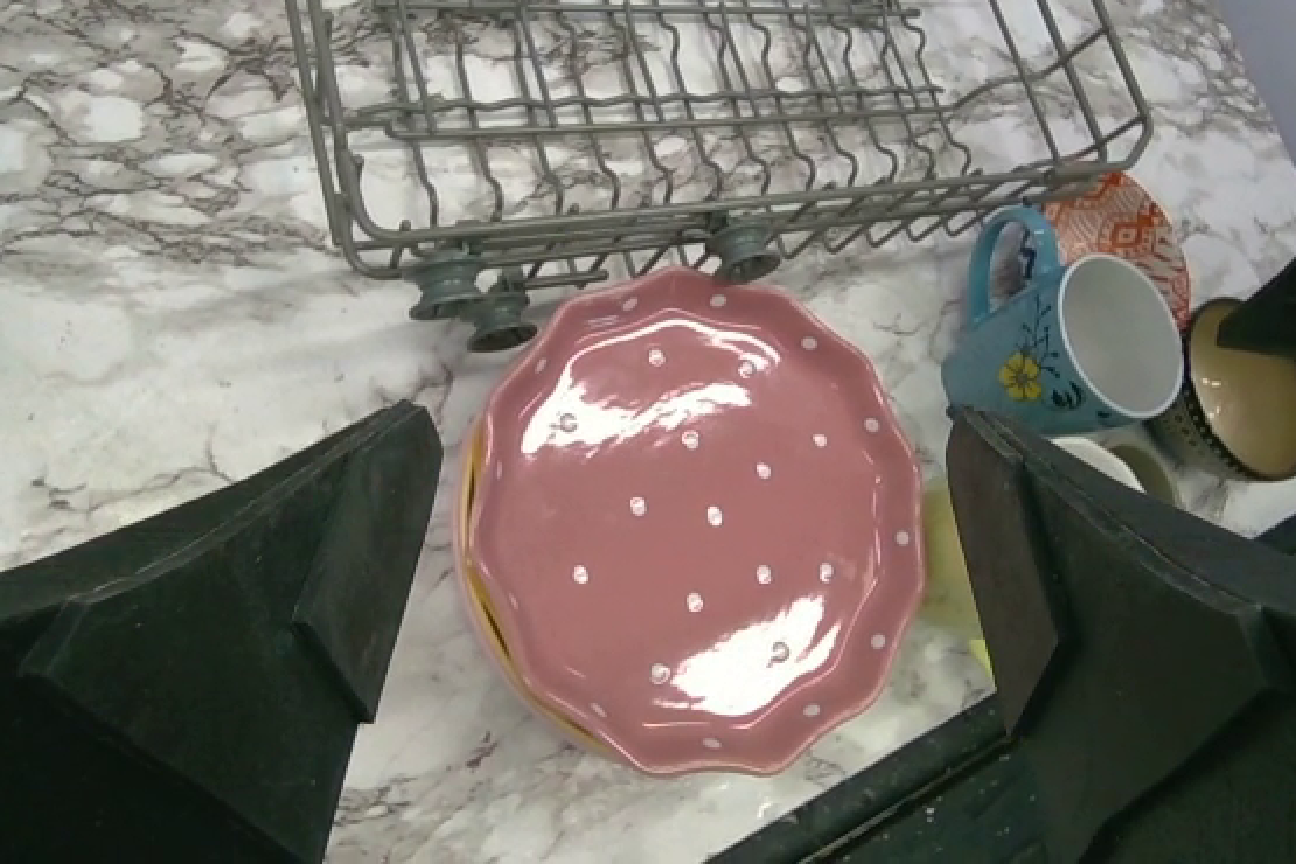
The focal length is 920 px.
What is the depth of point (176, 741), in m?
0.082
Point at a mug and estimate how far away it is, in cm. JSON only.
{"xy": [1075, 367], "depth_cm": 41.4}
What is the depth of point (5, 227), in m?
0.337
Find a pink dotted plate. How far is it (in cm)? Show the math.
Position in the image: (694, 512)
Endpoints: (689, 271), (700, 768)
Span in the image = √((700 − 689)² + (768 − 271)²) = 497 px
Physical span ≈ 19.1 cm
Depth = focal length × physical span ÷ span in the image = 920 × 19.1 ÷ 497 = 35.4 cm
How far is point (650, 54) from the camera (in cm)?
49.3
